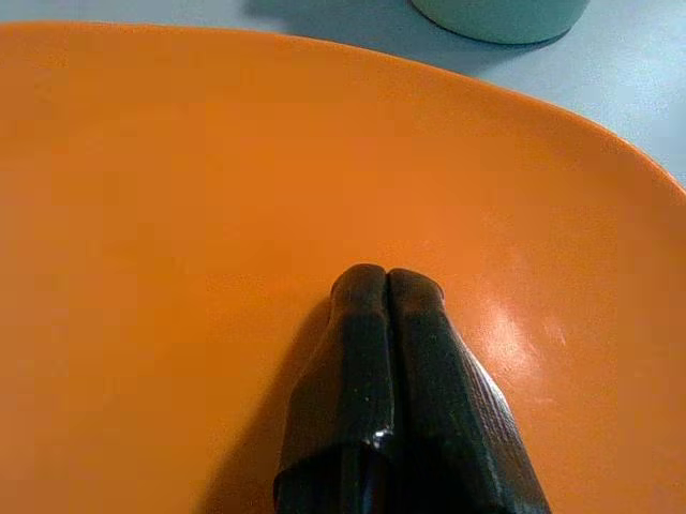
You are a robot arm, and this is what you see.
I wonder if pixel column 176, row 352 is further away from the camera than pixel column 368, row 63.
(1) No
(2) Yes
1
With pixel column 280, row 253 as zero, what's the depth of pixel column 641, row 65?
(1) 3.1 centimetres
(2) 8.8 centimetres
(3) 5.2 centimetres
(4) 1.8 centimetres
3
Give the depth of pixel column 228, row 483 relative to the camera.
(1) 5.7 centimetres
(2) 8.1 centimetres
2
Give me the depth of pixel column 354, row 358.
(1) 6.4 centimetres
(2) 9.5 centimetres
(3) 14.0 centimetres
1
